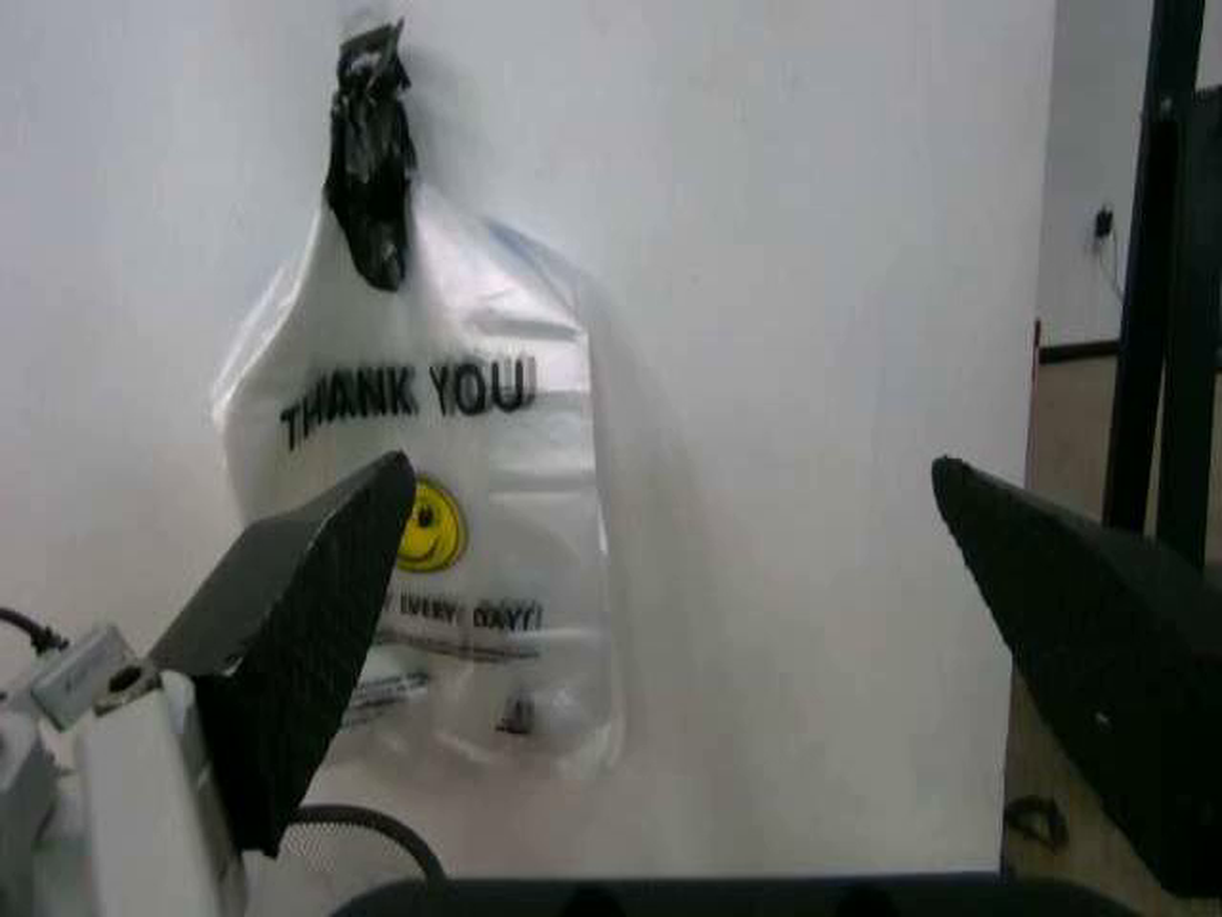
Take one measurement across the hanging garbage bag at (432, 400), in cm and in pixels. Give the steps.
True size ≈ 26.7 cm
Opposite edges: (216, 421), (589, 386)
Size in pixels = √((589 - 216)² + (421 - 386)²) = 375 px
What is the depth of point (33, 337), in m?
0.535
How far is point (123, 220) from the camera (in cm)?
51.1
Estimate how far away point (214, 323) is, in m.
0.523
